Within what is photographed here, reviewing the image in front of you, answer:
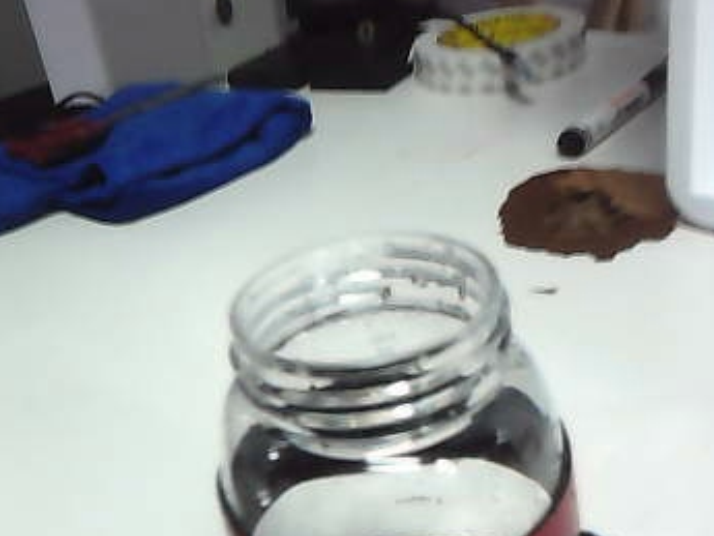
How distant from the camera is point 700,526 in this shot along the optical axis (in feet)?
0.919

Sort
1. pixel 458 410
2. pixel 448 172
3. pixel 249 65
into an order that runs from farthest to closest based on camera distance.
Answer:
1. pixel 249 65
2. pixel 448 172
3. pixel 458 410

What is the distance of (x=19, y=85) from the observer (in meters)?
4.221

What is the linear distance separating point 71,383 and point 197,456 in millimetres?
90

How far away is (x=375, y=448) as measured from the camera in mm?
149

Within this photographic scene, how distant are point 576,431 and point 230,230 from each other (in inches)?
9.81

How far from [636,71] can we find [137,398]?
41.5 centimetres

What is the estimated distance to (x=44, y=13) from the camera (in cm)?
231.4

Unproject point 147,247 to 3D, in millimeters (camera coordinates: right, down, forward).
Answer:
(-115, -12, 511)

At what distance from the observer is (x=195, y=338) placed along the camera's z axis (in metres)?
0.415

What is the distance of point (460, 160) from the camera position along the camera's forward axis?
0.550 meters

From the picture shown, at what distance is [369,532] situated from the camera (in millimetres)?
151

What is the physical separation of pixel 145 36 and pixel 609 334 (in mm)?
1795

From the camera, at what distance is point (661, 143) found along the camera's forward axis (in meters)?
0.526

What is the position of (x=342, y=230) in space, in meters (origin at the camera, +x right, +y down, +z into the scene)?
(-0.008, -0.019, 0.490)

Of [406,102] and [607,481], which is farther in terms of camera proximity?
[406,102]

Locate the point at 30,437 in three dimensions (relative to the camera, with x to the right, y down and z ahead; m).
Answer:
(-0.131, 0.068, 0.365)

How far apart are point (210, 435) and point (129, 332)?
10.0 cm

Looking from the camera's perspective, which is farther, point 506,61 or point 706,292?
point 506,61

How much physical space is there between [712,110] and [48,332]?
0.309m

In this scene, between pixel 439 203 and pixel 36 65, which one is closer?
pixel 439 203

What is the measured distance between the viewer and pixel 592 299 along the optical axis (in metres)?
0.395

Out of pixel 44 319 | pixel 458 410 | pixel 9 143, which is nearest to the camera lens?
pixel 458 410
